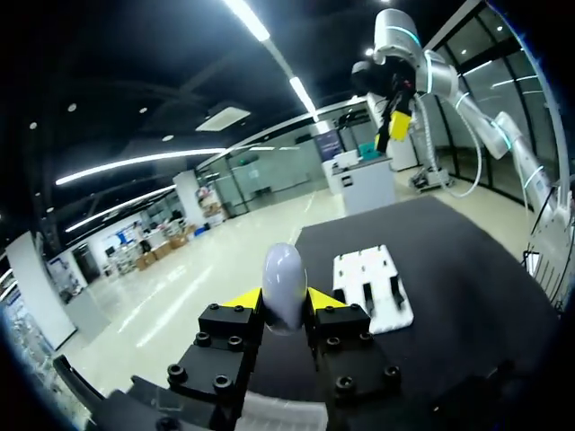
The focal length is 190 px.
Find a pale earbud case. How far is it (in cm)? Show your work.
Position in the image: (282, 273)
Opposite edges: (262, 285), (306, 288)
Size in pixels = sqrt((306 - 262)**2 + (288 - 285)**2) = 44 px
Actual size ~ 2.5 cm
Distance from the camera = focal length * actual size / size in pixels = 190 * 2.5 / 44 = 10.8 cm
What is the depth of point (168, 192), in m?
5.478
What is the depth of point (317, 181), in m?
5.166
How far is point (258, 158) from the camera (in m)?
5.318
